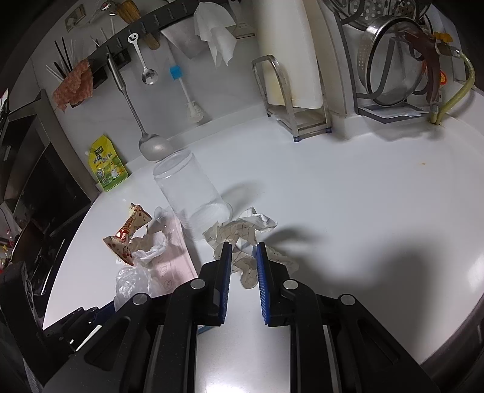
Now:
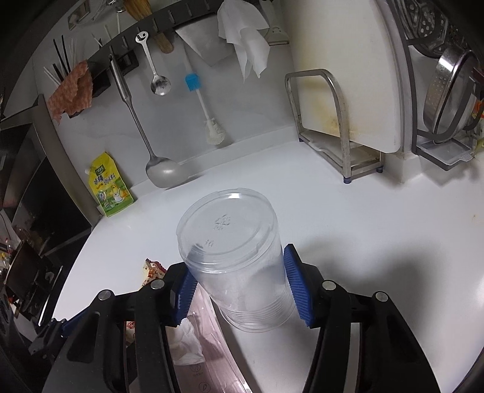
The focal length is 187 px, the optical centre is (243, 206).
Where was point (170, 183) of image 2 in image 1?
[160, 157]
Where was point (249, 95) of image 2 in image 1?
[223, 80]
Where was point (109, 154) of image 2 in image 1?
[107, 136]
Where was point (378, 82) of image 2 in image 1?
[301, 58]
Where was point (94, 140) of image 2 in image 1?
[93, 125]
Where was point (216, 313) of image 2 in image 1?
[183, 231]
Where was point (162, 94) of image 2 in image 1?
[151, 83]
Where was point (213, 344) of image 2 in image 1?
[177, 248]
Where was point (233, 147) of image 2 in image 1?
[211, 123]
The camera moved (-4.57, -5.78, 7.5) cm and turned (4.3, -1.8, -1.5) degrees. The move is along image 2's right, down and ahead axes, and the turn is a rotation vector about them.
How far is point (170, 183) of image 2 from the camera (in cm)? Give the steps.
In image 1: (160, 157)
Lens distortion: too large to triangulate
Estimated depth: about 42.7 cm
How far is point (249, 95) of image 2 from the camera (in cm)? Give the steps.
In image 1: (223, 80)
Lens distortion: too large to triangulate
Estimated depth: about 36.6 cm
